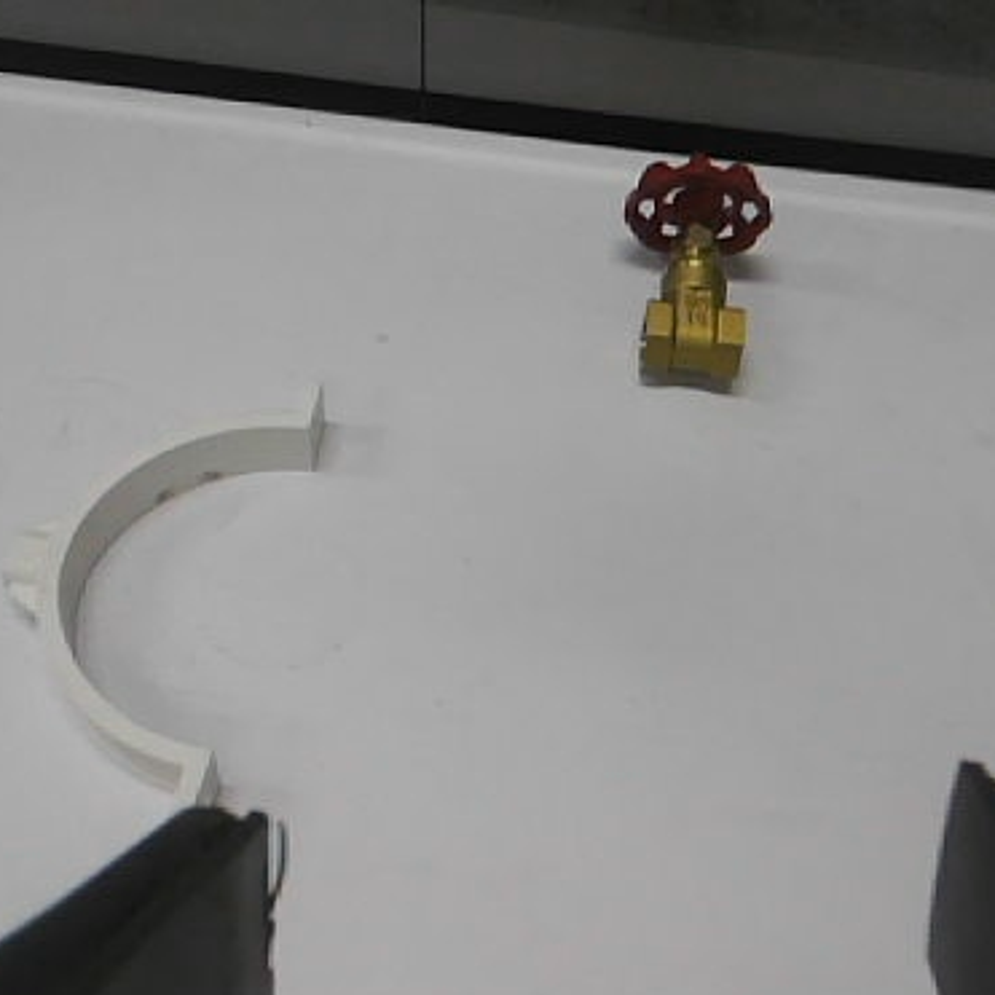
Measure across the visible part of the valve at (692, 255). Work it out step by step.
True size ≈ 7.5 cm
Edges: (680, 372), (704, 156)
Size in the image = √((704 - 680)² + (372 - 156)²) = 217 px
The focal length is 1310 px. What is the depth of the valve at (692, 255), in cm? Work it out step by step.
Distance from the camera = focal length × true size / size in the image = 1310 × 7.5 / 217 = 45.3 cm
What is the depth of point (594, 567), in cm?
41.3
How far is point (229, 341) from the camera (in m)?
0.450
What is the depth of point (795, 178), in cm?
53.0
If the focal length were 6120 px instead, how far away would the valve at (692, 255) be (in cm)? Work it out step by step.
Distance from the camera = focal length × true size / size in the image = 6120 × 7.5 / 217 = 211.5 cm
